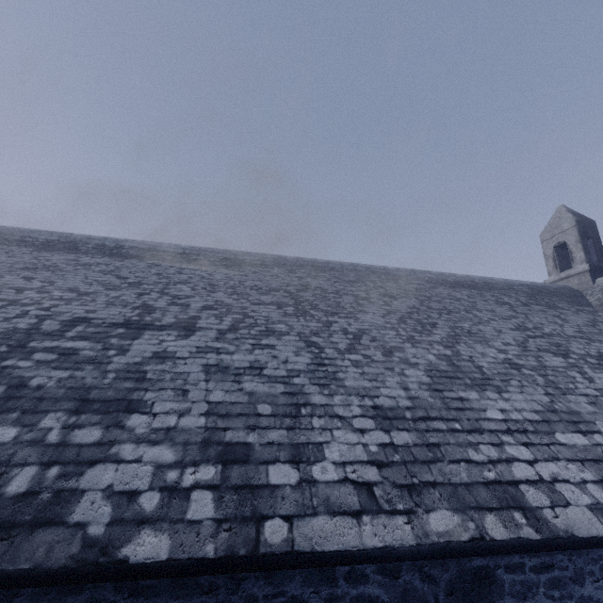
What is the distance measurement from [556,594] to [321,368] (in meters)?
3.85

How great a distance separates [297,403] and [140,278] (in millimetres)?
5835

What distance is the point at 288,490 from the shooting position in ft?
11.2

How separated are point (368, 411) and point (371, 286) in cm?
566

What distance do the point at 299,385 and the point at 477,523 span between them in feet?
9.13

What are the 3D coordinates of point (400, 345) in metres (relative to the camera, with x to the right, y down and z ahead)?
(2.17, 0.96, 6.57)

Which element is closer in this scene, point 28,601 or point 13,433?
point 28,601

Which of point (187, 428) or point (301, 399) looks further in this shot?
point (301, 399)

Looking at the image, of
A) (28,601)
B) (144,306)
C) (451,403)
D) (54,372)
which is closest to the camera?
(28,601)

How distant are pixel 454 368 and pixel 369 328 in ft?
6.32

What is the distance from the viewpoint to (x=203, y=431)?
12.9 feet

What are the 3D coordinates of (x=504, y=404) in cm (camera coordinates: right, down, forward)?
(359, 182, 533)

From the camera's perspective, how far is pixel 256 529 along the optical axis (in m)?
3.00

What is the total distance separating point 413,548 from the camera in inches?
121

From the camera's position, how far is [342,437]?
418 cm

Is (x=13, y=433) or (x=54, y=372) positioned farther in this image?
(x=54, y=372)

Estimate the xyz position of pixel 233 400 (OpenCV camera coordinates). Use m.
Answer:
(-1.01, 1.47, 4.46)

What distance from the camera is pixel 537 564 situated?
345 centimetres

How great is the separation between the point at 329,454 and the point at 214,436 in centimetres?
150

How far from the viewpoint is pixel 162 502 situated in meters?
3.11

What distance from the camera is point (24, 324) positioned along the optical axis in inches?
215

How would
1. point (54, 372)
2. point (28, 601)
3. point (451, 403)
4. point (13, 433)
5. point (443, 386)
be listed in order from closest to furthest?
point (28, 601) < point (13, 433) < point (54, 372) < point (451, 403) < point (443, 386)

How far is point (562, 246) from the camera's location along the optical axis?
13.9 m
